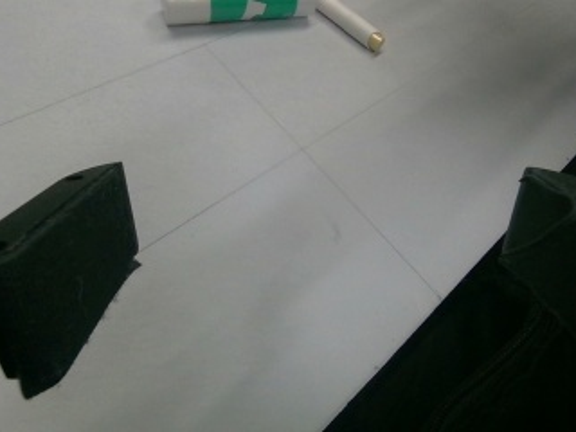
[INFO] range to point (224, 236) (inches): 7
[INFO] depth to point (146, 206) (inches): 7
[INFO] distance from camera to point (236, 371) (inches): 6
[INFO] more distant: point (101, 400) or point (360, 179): point (360, 179)
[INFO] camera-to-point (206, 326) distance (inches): 7
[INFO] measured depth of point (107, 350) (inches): 6
